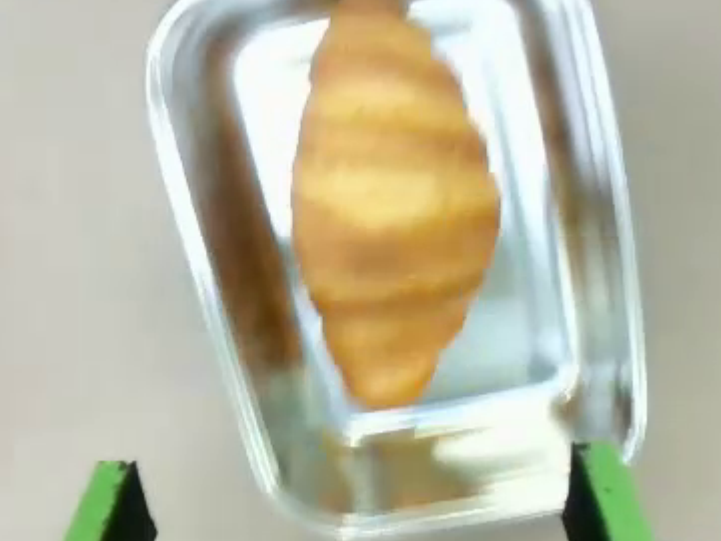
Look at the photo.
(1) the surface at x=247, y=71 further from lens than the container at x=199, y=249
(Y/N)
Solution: Y
